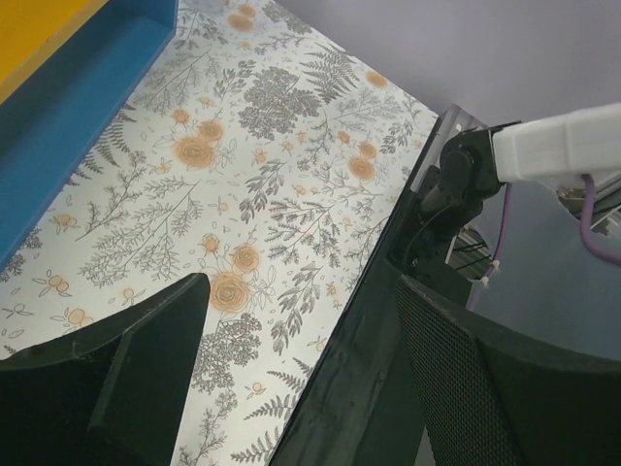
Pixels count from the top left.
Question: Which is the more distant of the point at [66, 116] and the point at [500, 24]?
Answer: Comparing the point at [66, 116] with the point at [500, 24], the object at greater depth is the point at [500, 24].

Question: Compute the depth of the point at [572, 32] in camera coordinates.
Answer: The range from the camera to the point at [572, 32] is 53.9 centimeters.

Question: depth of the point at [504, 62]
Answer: Relative to the camera, the point at [504, 62] sits at a depth of 60.3 centimeters.

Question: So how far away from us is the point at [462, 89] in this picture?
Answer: The point at [462, 89] appears at a camera distance of 66.1 centimeters.

